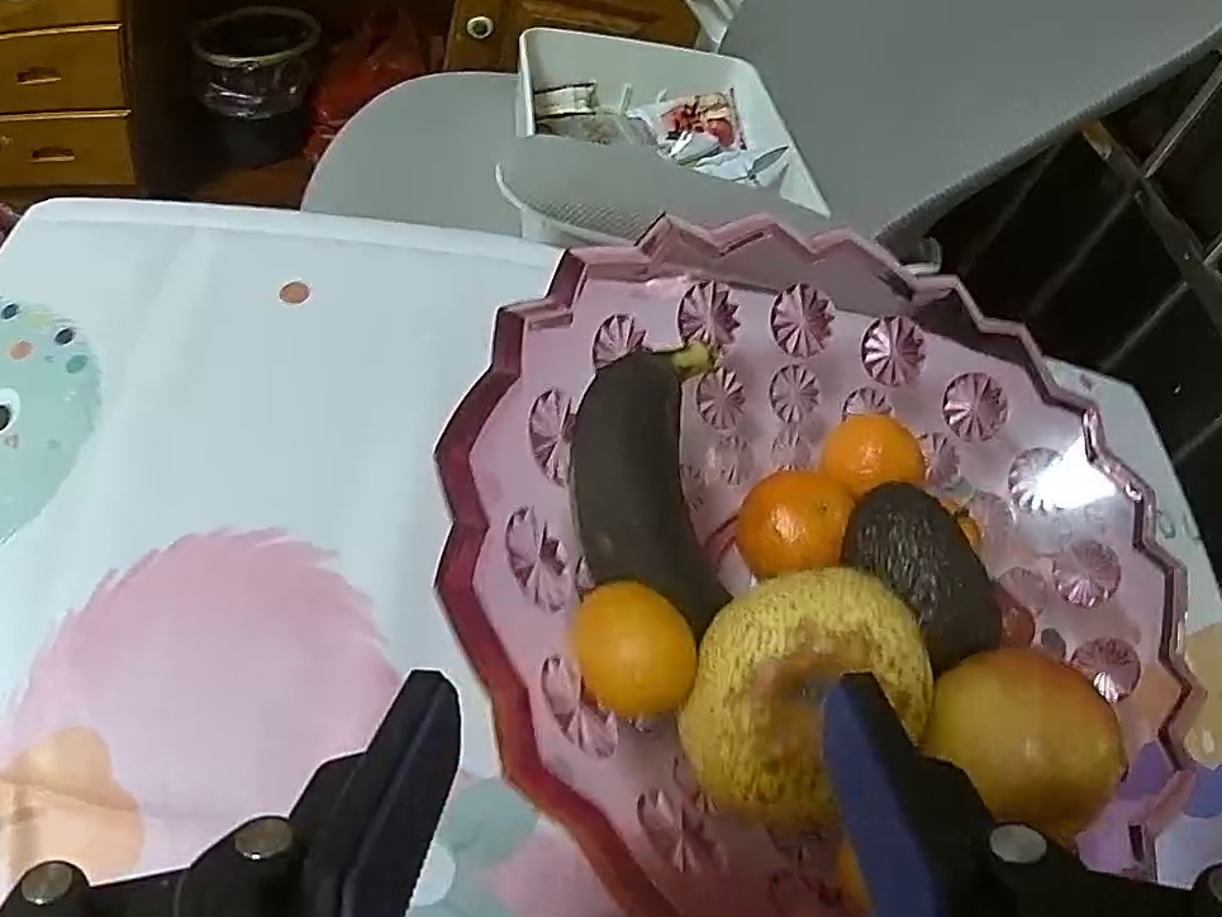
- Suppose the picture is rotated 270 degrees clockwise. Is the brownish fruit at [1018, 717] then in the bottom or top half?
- Top.
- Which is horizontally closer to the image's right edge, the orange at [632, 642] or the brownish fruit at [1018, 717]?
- The brownish fruit.
